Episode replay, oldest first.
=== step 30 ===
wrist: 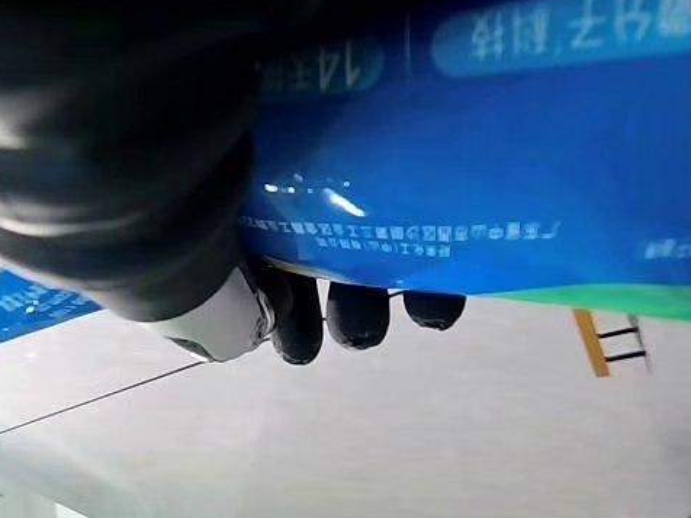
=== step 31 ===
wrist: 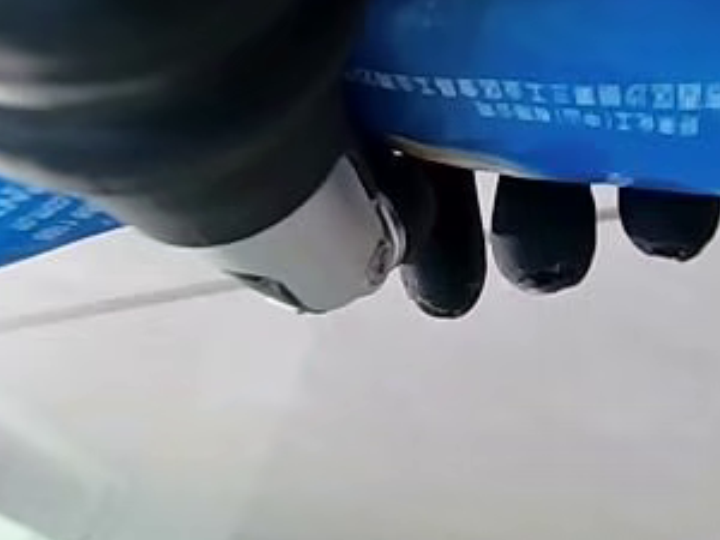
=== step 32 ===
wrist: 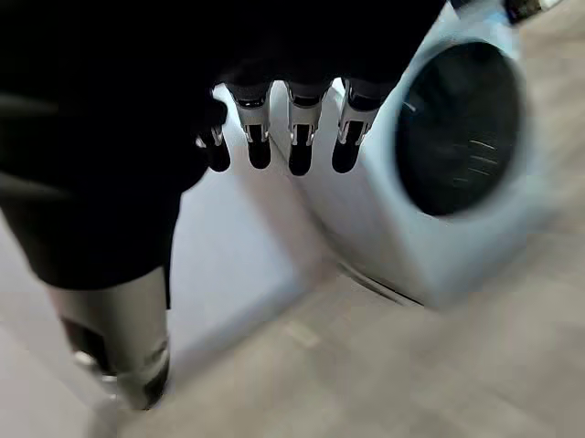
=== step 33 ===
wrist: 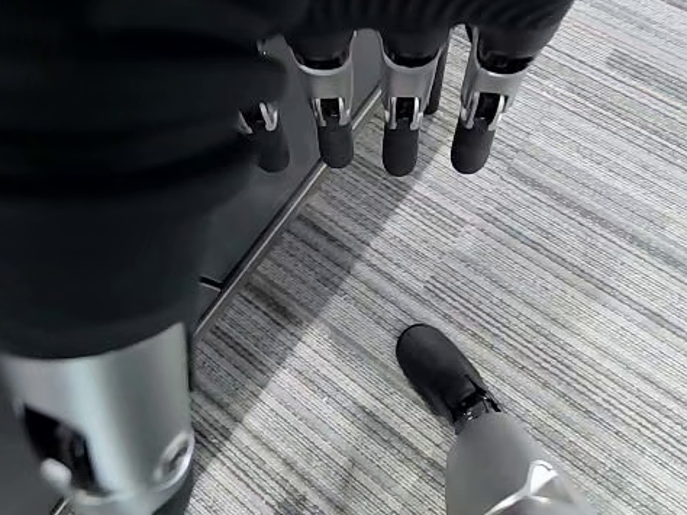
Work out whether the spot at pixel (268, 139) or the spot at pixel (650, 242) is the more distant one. Farther: the spot at pixel (650, 242)
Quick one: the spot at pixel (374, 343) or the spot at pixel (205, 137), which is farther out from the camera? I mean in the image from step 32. The spot at pixel (374, 343) is deeper.
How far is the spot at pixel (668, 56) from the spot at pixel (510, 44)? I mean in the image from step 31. roughly 18 mm
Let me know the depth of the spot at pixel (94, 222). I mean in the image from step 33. Around 57 mm.
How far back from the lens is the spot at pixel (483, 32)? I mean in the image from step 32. It's about 757 mm away.
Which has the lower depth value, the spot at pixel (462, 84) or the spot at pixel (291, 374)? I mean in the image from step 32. Should be the spot at pixel (462, 84).
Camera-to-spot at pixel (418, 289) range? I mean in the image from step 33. It's 587 mm away.
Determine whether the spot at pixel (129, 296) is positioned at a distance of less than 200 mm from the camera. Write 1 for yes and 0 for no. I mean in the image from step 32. 1
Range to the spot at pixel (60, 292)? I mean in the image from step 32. The spot at pixel (60, 292) sits about 70 mm away.
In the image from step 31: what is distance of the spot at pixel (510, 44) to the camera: Looks like 86 mm.
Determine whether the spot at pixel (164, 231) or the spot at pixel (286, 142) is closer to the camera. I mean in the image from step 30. It looks like the spot at pixel (164, 231) is nearer.
